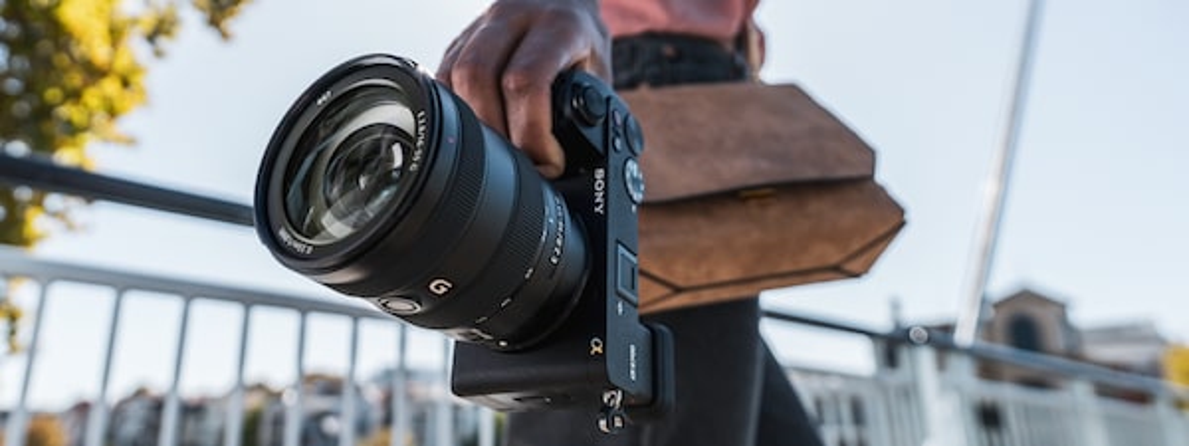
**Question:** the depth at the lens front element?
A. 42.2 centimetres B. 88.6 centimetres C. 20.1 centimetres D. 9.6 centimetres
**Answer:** A. 42.2 centimetres

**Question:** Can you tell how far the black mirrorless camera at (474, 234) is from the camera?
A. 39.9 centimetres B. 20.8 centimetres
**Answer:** A. 39.9 centimetres

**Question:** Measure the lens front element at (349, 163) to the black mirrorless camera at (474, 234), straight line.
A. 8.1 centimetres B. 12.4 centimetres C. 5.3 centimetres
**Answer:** C. 5.3 centimetres

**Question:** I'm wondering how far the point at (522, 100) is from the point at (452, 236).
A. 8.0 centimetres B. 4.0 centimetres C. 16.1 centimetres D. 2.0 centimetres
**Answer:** A. 8.0 centimetres

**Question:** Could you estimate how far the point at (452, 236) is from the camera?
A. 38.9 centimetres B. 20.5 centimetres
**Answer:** A. 38.9 centimetres

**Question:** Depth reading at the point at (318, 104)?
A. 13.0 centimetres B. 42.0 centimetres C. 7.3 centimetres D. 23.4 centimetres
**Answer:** B. 42.0 centimetres

